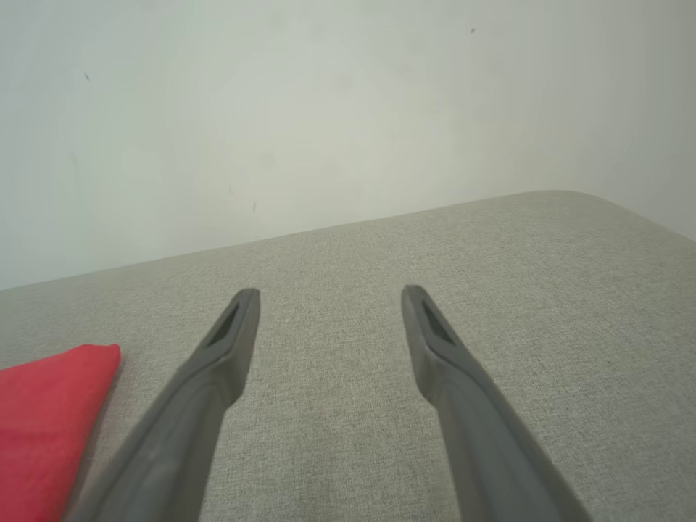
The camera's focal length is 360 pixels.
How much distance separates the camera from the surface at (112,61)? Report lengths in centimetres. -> 52.3
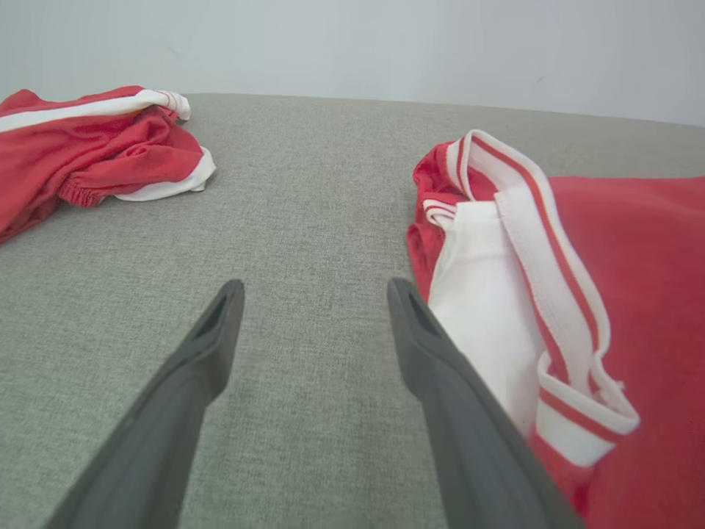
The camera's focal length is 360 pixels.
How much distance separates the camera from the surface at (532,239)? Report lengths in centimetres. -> 15.4
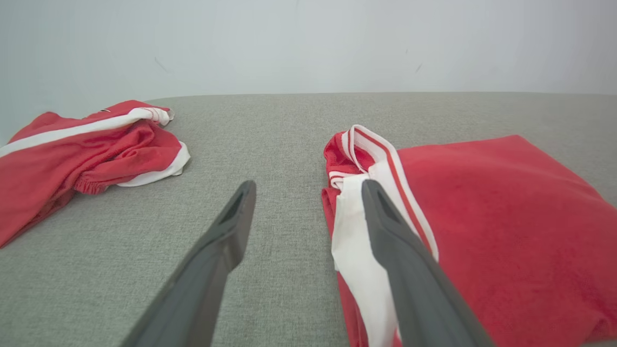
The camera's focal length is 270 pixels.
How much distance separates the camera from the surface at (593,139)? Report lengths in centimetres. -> 28.9
